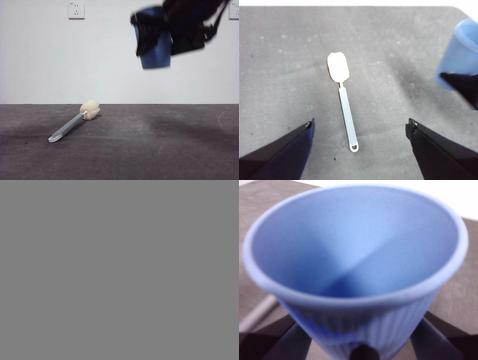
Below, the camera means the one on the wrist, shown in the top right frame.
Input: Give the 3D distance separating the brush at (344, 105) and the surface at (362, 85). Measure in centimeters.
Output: It comes to 10.2 centimeters.
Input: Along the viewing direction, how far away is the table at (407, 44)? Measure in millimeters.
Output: About 665 millimeters.
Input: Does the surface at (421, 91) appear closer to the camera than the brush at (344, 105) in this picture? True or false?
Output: false
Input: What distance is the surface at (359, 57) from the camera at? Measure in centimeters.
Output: It's about 57.1 centimeters away.
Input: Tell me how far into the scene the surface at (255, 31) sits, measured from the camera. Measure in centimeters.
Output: 55.1 centimeters, roughly.
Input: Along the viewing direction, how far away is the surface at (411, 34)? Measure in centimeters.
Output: Maybe 71.1 centimeters.
